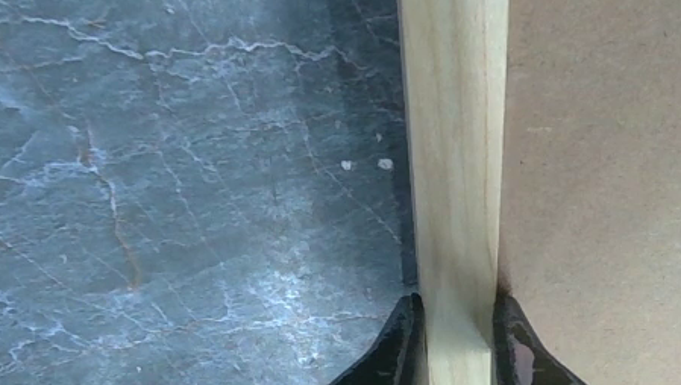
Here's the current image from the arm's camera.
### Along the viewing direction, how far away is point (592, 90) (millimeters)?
Looks like 113 millimeters.

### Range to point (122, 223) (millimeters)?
Approximately 138 millimeters.

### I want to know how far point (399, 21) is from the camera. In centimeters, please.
Estimated at 10.7 centimeters.

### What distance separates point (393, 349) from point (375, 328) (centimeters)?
Roughly 5.5 centimeters.

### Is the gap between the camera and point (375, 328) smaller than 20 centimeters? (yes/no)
yes

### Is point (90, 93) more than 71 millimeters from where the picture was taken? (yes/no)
yes

